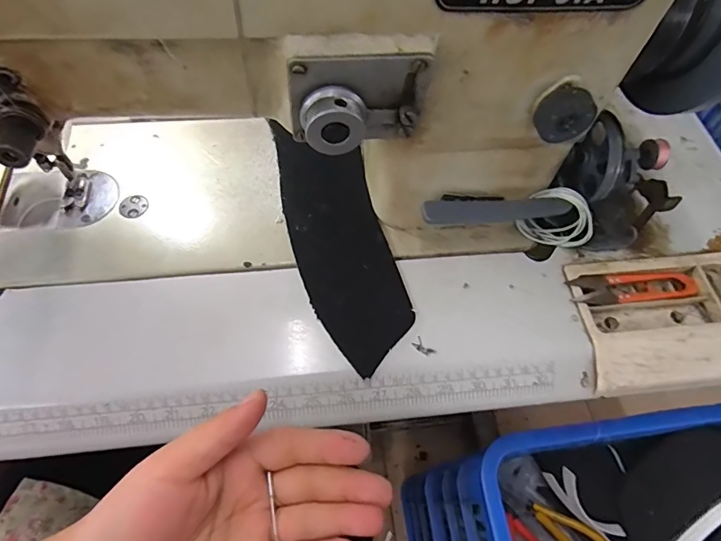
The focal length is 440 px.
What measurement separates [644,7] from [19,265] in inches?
18.22

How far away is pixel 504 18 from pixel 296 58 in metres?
0.111

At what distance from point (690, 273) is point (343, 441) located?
1.137ft

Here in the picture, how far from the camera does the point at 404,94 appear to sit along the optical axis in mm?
261

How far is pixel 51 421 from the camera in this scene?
30.6 cm

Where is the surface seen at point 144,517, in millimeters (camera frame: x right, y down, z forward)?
(-96, 109, 192)

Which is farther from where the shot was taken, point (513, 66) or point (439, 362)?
point (439, 362)

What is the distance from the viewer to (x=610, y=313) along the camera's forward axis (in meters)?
0.372

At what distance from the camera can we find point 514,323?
351 millimetres

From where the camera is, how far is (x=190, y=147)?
0.417 meters

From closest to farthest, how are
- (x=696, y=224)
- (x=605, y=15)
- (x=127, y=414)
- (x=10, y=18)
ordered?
(x=10, y=18), (x=605, y=15), (x=127, y=414), (x=696, y=224)

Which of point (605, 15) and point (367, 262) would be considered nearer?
point (605, 15)

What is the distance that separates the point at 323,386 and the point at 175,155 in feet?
0.846

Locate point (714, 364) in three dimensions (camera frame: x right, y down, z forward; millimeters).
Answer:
(277, 73, 352)

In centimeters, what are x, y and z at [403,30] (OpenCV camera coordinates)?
(2.2, -12.7, 23.4)

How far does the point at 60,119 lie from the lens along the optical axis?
0.273 m

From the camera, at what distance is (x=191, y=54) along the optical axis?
0.783 ft

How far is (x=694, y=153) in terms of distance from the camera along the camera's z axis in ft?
1.469

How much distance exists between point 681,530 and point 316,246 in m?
0.513

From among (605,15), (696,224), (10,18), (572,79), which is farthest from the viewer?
(696,224)

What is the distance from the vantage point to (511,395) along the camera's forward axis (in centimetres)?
34.3

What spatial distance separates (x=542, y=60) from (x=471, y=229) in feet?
0.521

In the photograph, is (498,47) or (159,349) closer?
(498,47)
